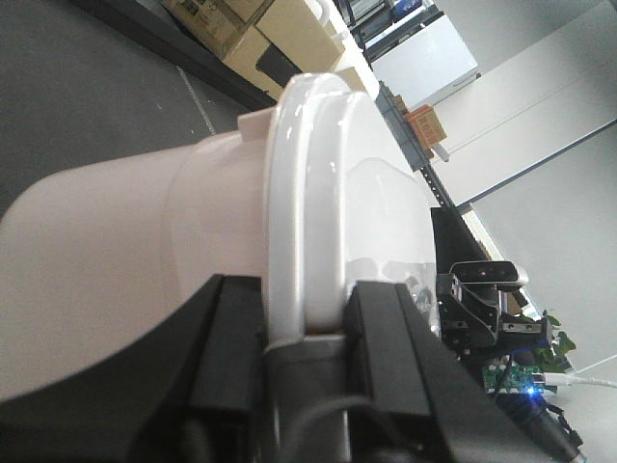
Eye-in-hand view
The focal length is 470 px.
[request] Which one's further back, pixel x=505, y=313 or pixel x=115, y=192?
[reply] Pixel x=505, y=313.
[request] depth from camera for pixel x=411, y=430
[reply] 7.0 centimeters.
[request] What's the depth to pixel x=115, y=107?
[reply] 71.1 centimeters.
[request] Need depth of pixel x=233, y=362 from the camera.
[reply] 8.2 centimeters.
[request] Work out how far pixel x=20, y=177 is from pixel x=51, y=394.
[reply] 46.8 centimeters.
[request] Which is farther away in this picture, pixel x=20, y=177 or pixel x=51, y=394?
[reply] Pixel x=20, y=177.
